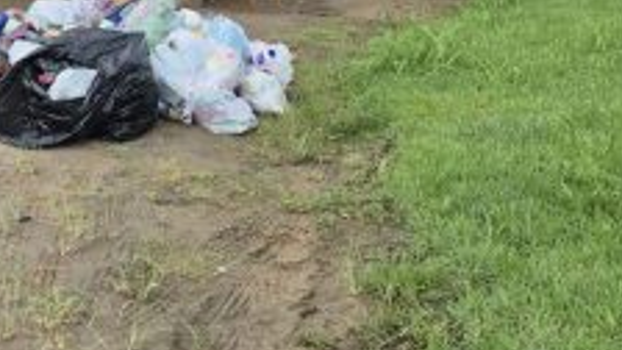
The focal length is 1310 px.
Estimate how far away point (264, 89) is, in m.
5.809
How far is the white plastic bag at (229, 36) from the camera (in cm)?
608.2
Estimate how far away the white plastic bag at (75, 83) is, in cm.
518.8
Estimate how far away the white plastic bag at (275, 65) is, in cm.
618.8
